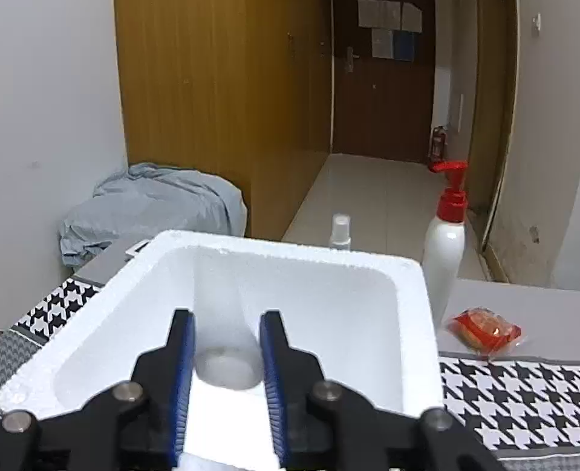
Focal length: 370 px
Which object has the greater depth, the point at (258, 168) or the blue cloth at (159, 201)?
It's the point at (258, 168).
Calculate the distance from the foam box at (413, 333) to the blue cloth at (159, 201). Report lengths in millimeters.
I'd say 1251 mm.
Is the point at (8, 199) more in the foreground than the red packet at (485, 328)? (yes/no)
No.
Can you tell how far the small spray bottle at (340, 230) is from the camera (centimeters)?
It's about 36.4 cm away.
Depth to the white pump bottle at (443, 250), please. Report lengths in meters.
Maybe 0.315 m.
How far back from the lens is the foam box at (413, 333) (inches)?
6.7 in or so.
